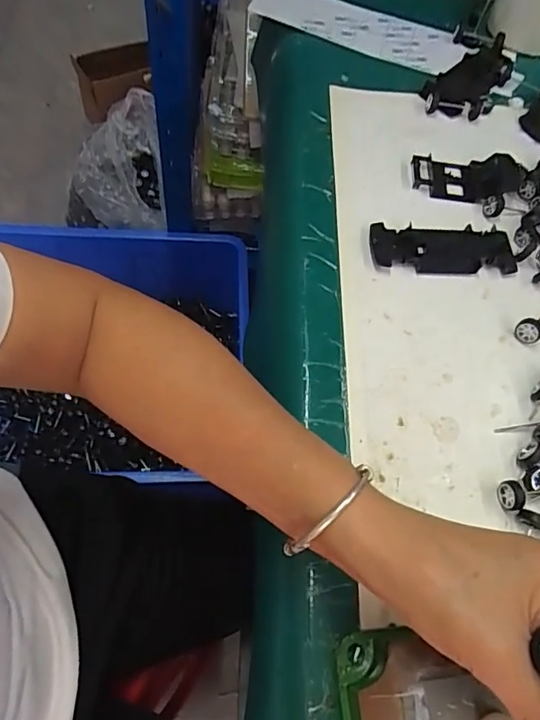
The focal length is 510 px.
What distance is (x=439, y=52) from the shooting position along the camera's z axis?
1.937 feet

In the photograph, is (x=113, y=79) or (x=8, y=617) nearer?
(x=8, y=617)

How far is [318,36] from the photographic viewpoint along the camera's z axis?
56.9cm

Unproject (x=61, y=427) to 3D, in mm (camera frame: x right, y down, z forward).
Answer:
(-437, 143, 1071)

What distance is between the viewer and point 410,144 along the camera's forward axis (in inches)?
19.69

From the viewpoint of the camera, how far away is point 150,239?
997mm

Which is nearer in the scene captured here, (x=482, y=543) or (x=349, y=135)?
(x=482, y=543)

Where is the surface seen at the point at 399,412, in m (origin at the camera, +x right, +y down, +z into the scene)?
(0.094, 0.039, 0.369)

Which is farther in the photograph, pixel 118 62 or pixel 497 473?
pixel 118 62

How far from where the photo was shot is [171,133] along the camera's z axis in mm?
815

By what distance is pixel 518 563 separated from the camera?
21.1 cm

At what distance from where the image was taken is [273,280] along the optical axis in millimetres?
1106

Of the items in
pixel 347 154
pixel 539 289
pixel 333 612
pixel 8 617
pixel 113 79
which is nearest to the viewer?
pixel 333 612

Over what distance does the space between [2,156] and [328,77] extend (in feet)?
4.952

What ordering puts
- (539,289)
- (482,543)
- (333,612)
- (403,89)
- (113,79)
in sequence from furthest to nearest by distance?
1. (113,79)
2. (403,89)
3. (539,289)
4. (333,612)
5. (482,543)

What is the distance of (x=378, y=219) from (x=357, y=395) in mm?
167

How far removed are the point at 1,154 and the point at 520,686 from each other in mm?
1929

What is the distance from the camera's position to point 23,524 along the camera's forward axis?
15.43 inches

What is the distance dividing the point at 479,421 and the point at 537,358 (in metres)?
0.082

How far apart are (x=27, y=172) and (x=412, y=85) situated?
1528 millimetres

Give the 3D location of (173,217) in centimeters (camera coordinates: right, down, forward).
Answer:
(-18.5, -27.5, 100.3)

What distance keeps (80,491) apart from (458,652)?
403mm

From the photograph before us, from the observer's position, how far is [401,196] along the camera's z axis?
46.7 cm
